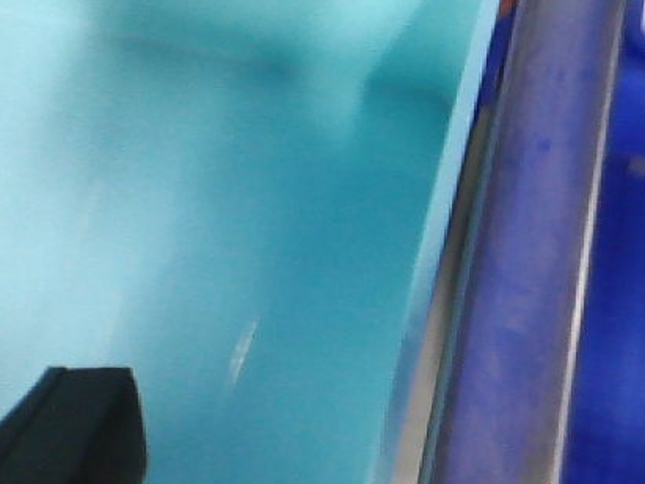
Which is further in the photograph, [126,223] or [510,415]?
[126,223]

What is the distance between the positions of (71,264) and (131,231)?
22 millimetres

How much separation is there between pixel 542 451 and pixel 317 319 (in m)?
0.08

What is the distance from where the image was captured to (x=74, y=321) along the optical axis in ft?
0.86

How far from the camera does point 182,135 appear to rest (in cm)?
28.0

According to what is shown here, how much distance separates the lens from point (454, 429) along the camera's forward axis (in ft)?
0.74

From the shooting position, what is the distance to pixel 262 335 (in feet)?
0.84

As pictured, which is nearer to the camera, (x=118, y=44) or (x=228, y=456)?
(x=228, y=456)

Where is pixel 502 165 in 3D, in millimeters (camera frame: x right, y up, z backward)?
(59, 25, -248)

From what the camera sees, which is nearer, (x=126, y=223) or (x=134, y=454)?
(x=134, y=454)

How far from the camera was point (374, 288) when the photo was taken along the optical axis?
26.1 cm

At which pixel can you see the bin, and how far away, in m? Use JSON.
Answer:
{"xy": [168, 200], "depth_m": 0.272}

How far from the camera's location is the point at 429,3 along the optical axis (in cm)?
25.0

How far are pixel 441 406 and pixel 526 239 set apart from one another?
0.189 feet

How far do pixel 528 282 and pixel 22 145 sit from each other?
0.594ft

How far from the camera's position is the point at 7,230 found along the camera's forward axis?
0.28m

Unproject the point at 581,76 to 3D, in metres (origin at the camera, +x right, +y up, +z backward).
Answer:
(0.085, 0.054, -0.246)

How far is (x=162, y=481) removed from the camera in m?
0.25
